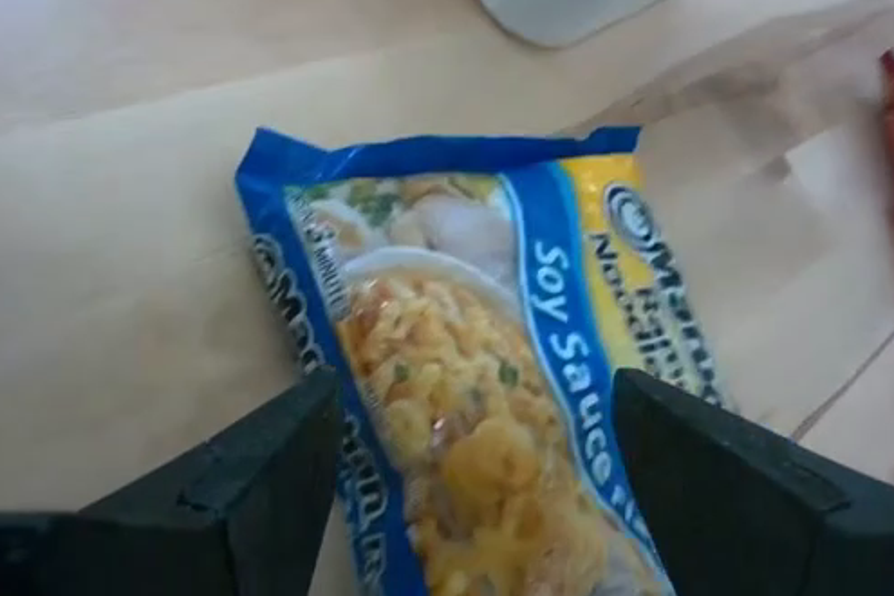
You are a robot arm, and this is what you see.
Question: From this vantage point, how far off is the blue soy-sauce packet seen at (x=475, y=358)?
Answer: 0.12 metres

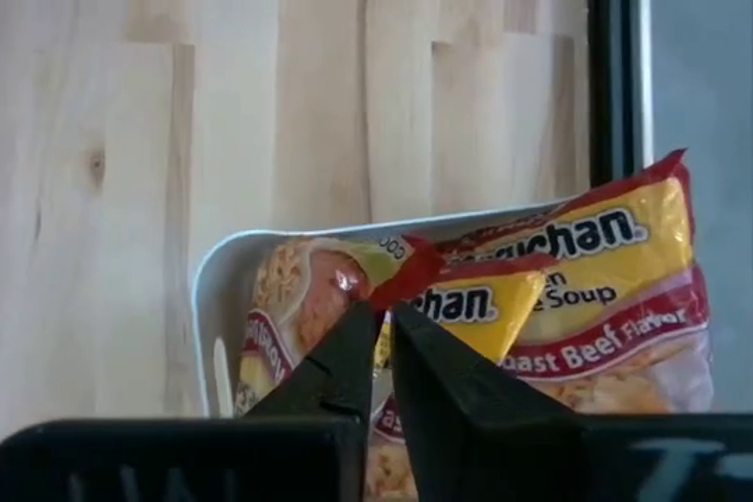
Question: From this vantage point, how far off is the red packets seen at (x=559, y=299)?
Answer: 0.17 metres

